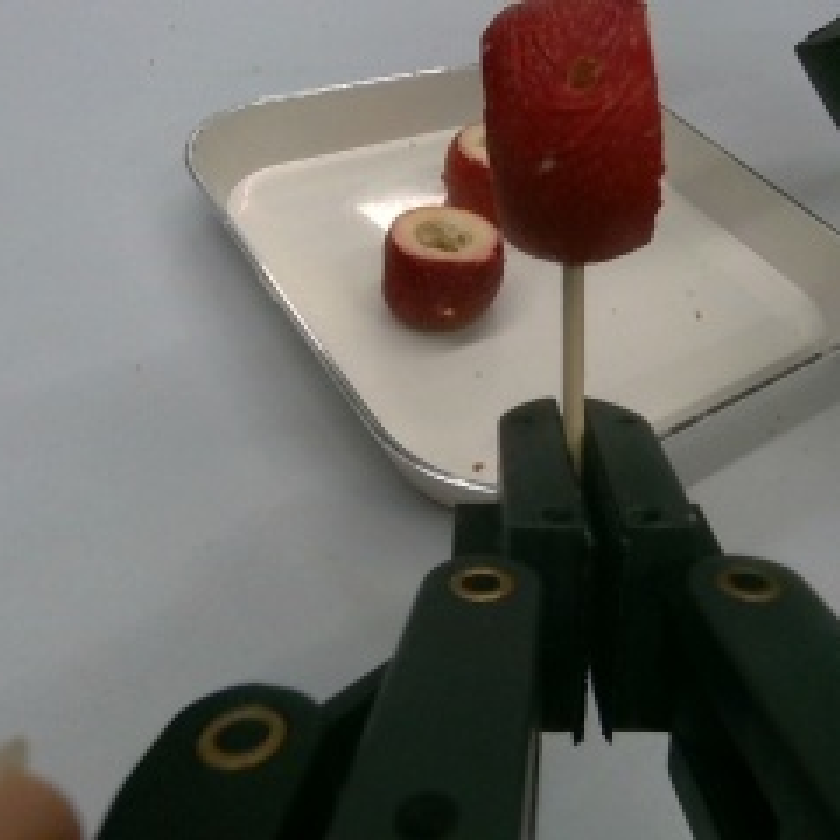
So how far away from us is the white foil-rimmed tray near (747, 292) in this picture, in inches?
8.5 in or so.
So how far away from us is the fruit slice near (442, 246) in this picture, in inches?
7.4 in or so.
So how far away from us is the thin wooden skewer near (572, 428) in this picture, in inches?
3.5 in or so.
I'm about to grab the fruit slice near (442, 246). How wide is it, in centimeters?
Probably around 2.7 cm.
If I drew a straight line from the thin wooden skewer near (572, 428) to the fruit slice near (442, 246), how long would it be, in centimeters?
Roughly 11.1 cm.
